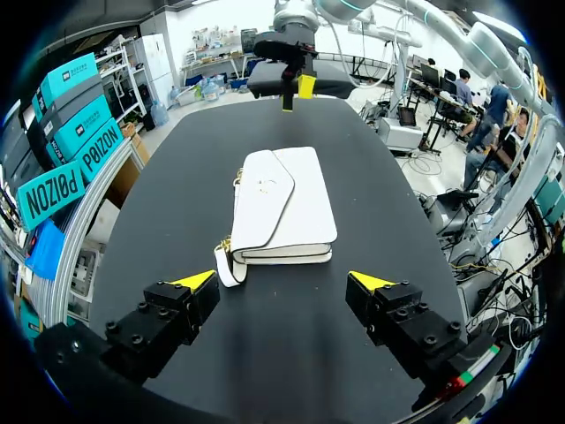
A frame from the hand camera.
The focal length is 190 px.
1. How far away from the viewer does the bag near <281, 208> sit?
25.9cm
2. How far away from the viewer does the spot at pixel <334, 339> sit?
19.3cm
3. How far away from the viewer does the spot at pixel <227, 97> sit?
304.1cm
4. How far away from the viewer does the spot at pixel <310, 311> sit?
22.1cm
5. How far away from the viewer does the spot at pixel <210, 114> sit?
64.6cm
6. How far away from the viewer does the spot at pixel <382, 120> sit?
148.7cm
